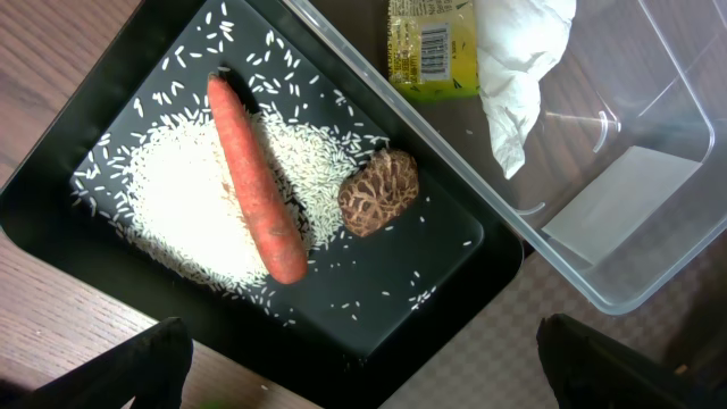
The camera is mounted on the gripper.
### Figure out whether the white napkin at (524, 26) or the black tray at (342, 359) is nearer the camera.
It's the white napkin.

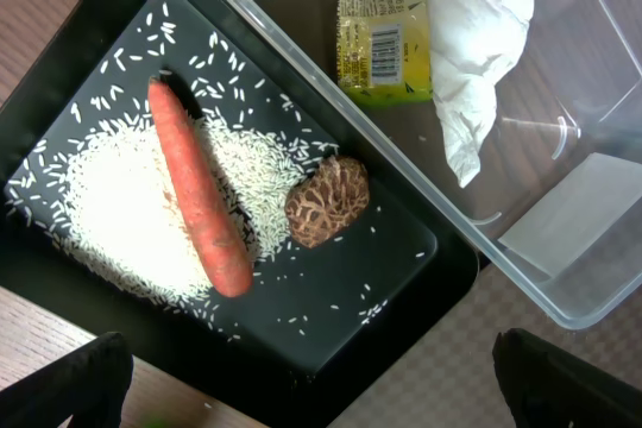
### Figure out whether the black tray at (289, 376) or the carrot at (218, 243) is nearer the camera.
It's the carrot.

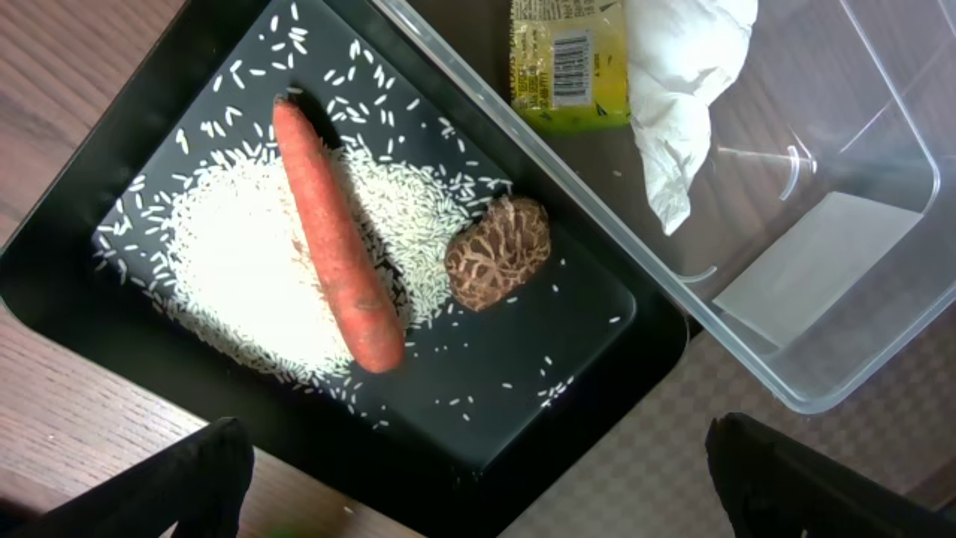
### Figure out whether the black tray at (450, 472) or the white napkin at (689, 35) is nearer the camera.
It's the white napkin.

